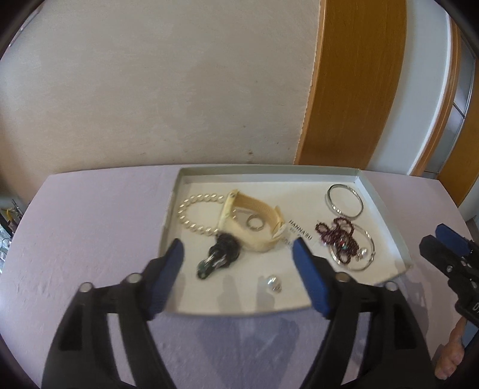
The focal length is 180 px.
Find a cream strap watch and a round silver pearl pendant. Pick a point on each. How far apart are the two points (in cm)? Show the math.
Cream strap watch: pixel (235, 199), depth: about 20.0 cm
Round silver pearl pendant: pixel (273, 282), depth: about 16.9 cm
Difference across the image: about 9.3 cm
Depth difference = 20.0 - 16.9 = 3.1 cm
Straight-line distance = sqrt(difference across the image^2 + depth difference^2) = sqrt(9.3^2 + 3.1^2) = 9.8 cm
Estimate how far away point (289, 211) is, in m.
0.235
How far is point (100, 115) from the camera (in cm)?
23.3
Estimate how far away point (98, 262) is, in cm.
16.8
